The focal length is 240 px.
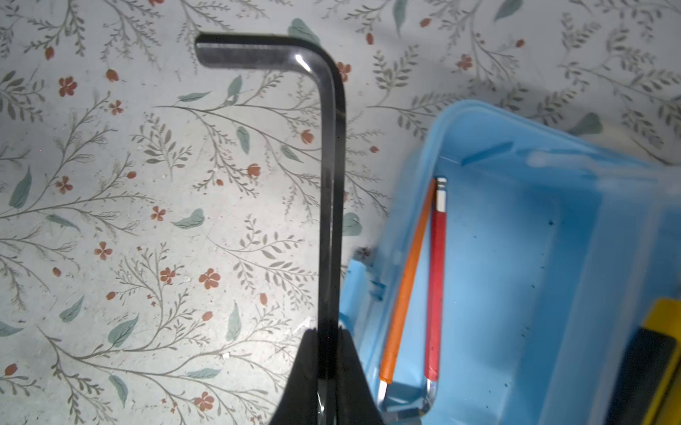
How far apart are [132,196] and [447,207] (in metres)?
0.269

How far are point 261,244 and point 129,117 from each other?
6.01 inches

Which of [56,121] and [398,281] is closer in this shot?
[398,281]

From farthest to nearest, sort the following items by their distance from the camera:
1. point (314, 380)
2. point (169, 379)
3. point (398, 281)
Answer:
point (169, 379) > point (398, 281) > point (314, 380)

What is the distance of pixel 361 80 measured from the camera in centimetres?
20.6

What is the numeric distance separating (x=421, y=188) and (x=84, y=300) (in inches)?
11.03

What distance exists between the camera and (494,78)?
20.7 centimetres

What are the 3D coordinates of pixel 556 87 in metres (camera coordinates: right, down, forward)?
(0.198, -0.097, 0.207)

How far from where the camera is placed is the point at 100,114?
205mm

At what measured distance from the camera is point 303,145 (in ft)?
0.673

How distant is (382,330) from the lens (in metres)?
0.130

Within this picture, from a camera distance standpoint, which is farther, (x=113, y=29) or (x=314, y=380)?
(x=113, y=29)

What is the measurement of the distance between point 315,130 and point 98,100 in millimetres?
188

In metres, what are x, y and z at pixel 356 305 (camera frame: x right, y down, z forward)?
(0.020, 0.064, 0.166)

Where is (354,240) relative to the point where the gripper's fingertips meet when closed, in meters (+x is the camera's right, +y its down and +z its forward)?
(0.023, -0.024, 0.110)

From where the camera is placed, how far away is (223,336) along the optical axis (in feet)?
0.662

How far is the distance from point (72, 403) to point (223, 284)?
0.157 meters

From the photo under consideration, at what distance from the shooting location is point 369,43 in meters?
0.207

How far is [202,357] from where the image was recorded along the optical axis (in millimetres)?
201

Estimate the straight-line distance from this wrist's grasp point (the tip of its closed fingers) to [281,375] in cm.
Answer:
14.0

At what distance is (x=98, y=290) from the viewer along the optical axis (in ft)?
0.661

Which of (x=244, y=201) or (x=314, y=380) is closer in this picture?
(x=314, y=380)

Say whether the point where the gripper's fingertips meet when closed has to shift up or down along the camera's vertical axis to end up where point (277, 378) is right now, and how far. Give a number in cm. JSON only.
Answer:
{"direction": "down", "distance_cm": 8.5}

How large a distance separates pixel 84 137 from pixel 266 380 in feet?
0.816

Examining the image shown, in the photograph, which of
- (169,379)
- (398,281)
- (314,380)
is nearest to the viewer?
(314,380)

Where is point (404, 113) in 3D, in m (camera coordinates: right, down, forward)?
(0.065, -0.076, 0.206)

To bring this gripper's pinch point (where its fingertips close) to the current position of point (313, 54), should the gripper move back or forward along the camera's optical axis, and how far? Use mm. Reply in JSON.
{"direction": "back", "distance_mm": 23}
